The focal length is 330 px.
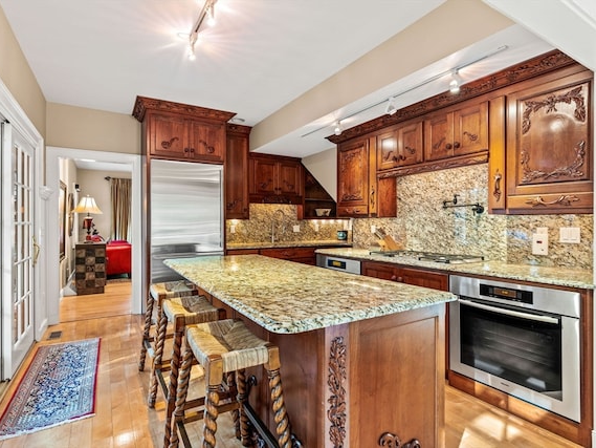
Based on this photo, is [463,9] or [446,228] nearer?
[463,9]

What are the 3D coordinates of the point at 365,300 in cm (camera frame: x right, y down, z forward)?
(28, 32, 139)

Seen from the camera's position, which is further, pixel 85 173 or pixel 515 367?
pixel 85 173

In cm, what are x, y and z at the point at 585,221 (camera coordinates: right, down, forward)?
(196, -1, 234)

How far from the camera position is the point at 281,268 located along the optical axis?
2.31 metres

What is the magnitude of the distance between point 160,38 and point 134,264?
2.88 metres

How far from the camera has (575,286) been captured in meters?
1.89

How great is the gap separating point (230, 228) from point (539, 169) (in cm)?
377

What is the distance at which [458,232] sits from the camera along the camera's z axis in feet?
10.5

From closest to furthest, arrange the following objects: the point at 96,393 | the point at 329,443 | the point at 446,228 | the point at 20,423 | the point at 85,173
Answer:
the point at 329,443, the point at 20,423, the point at 96,393, the point at 446,228, the point at 85,173

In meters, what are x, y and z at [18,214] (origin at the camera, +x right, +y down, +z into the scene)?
(-2.42, -0.08, 2.80)

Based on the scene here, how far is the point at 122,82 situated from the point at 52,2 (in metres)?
1.19

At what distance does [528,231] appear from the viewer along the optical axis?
2.67 metres

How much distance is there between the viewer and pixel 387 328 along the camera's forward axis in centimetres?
142

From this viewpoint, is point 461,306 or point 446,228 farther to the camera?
point 446,228

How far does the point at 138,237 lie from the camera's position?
14.1 ft

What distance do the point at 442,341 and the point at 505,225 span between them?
1707 millimetres

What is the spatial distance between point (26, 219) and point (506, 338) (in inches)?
161

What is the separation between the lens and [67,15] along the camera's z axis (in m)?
2.23

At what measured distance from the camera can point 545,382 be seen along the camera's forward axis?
204 cm

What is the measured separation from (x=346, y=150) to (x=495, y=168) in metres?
1.91

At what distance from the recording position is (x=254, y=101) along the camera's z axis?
3824 millimetres

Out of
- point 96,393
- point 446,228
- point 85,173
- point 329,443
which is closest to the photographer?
point 329,443
